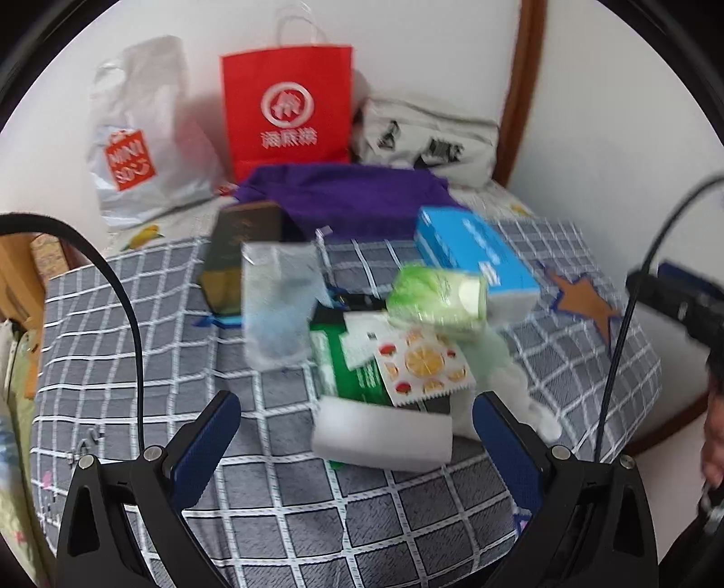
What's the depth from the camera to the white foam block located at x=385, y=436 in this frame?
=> Its depth is about 14.3 centimeters.
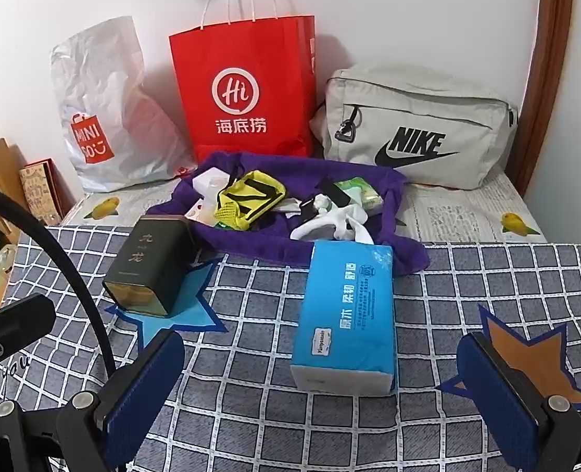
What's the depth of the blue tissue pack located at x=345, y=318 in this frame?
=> Its depth is about 27.7 centimeters.
